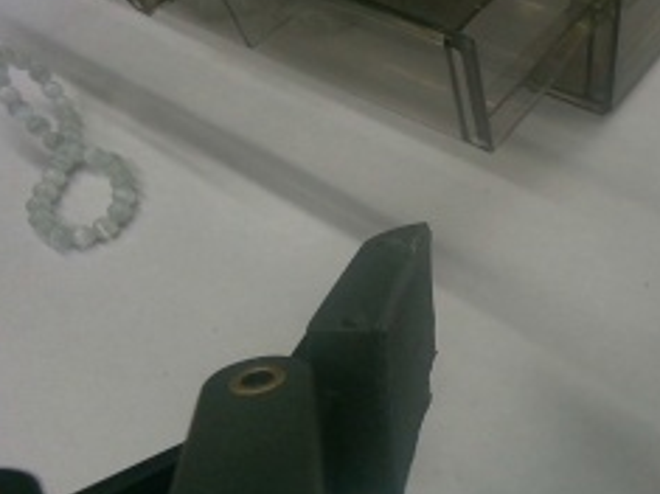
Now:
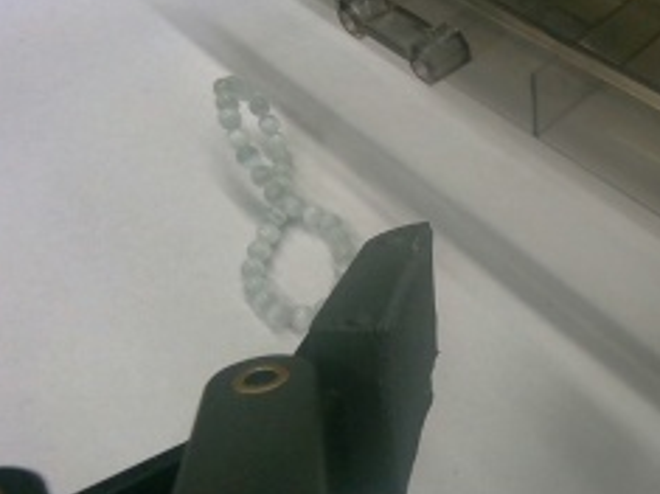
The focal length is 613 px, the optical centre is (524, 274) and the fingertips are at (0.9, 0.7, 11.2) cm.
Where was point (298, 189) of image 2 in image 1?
[84, 140]
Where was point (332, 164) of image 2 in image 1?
[119, 118]
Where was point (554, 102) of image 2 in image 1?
[262, 18]
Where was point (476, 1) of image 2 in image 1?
out of view
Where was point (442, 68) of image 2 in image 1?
out of view
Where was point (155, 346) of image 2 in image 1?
out of view
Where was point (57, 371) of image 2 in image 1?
out of view
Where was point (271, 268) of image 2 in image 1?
[58, 205]
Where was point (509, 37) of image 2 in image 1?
out of view
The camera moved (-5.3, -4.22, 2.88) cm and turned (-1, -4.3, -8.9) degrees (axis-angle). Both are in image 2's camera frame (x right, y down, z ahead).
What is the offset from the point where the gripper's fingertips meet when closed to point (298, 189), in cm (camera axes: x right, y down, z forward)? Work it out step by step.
Same point in image 1: (84, 140)
Lens distortion: small
Corrected for the turn = (84, 140) rotated by (1, 4.3, 8.9) degrees = (173, 75)
Parallax in x = 173 - 298 = -125 px
Pixels from centre = 173 - 524 = -351 px
Depth = (focal length · move right - pixels from centre · move ahead) / parallax = (613 · (-5.3) - (-351) · 2.88) / (-125) = (-3248.9 - (-1010.88)) / (-125) = -2238.02 / (-125) = 17.9 cm
Right of the camera = (x - centre x) · depth / focal length = (298 - 524) · 17.9 / 613 = -6.6 cm
Down from the camera = (y - centre y) · depth / focal length = (189 - 274) · 17.9 / 613 = -2.5 cm
Offset = (right, down, depth) - fingertips = (-6.6, -2.5, 17.9) - (0.9, 0.7, 11.2) = (-7.5, -3.2, 6.7) cm
If I closed now, would that point be between the fingertips? no
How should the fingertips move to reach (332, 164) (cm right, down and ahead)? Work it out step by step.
Same point in image 1: (119, 118)
Lens distortion: small
Corrected for the turn = (119, 118) rotated by (1, 4.3, 8.9) degrees = (208, 58)
Parallax in x = 208 - 332 = -124 px
Pixels from centre = 208 - 524 = -316 px
Depth = (focal length · move right - pixels from centre · move ahead) / parallax = (613 · (-5.3) - (-316) · 2.88) / (-124) = (-3248.9 - (-910.08)) / (-124) = -2338.82 / (-124) = 18.9 cm
Right of the camera = (x - centre x) · depth / focal length = (332 - 524) · 18.9 / 613 = -5.9 cm
Down from the camera = (y - centre y) · depth / focal length = (164 - 274) · 18.9 / 613 = -3.4 cm
Offset = (right, down, depth) - fingertips = (-5.9, -3.4, 18.9) - (0.9, 0.7, 11.2) = (-6.8, -4.1, 7.7) cm
If I closed now, would that point be between the fingertips? no
